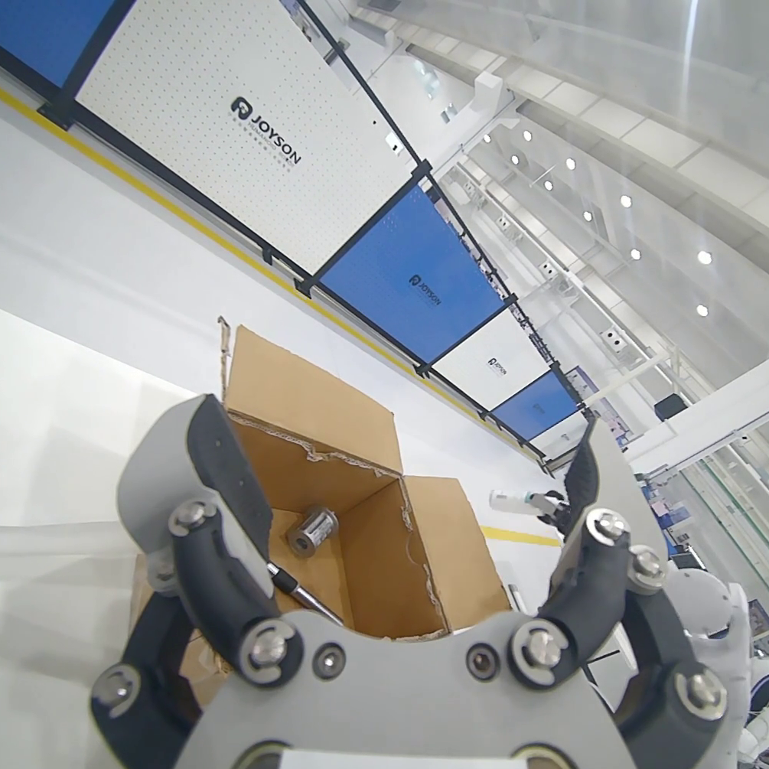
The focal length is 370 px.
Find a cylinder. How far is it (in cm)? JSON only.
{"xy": [311, 531], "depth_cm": 51.6}
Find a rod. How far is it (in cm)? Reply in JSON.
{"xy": [298, 592], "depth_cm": 47.9}
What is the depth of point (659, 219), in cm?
764.0
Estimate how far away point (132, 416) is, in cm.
45.5
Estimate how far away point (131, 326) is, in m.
1.241
